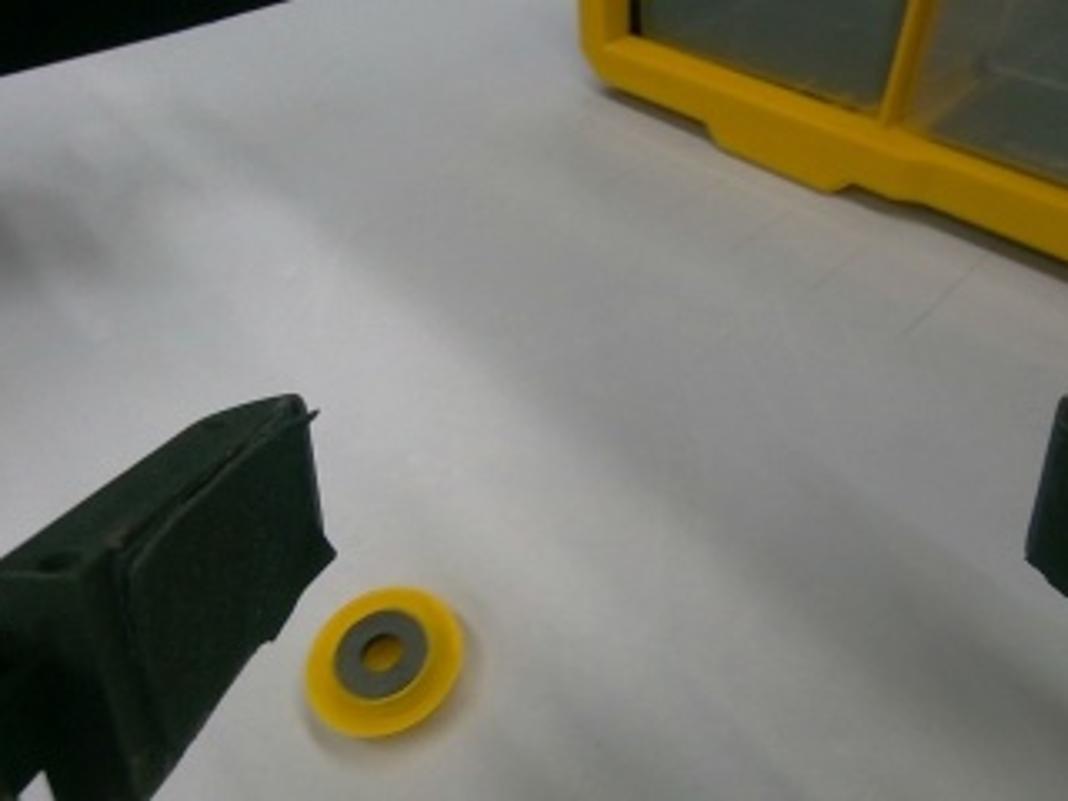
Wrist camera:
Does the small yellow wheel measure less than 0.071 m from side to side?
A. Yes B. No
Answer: A
